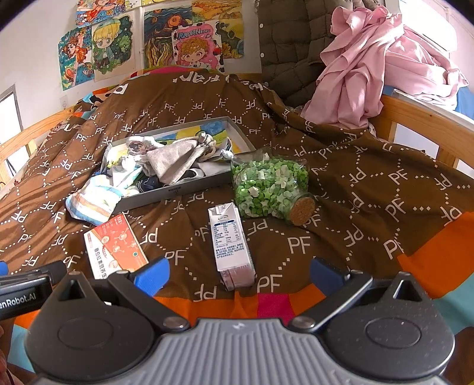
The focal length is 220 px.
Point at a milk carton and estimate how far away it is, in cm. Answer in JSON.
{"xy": [234, 262], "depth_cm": 23.9}
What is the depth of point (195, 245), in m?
0.305
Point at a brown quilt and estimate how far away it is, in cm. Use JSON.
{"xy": [392, 209], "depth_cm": 23.3}
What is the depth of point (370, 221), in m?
0.252
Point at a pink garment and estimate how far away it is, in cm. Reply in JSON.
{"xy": [372, 48], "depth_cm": 34.9}
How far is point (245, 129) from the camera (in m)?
0.599
